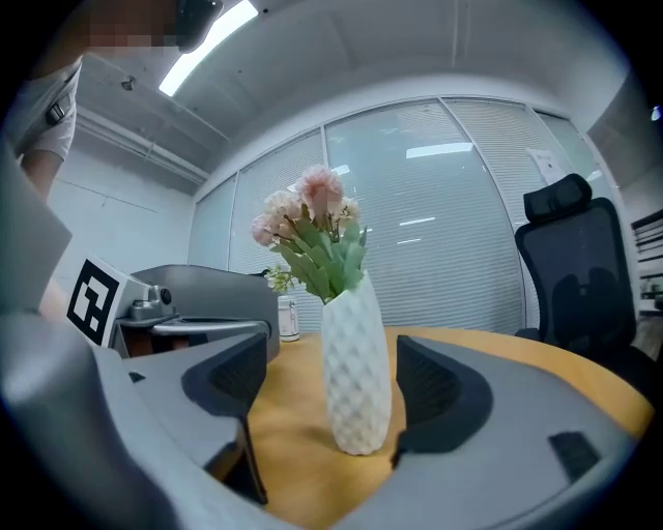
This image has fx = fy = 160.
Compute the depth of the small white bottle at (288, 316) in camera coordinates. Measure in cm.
Approx. 57.6 centimeters
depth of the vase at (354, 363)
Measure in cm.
Approx. 11.4 centimeters
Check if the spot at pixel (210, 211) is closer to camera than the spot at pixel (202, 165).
Yes
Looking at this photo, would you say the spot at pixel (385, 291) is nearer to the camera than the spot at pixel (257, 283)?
No
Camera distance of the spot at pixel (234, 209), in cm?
Approx. 141.5 centimeters
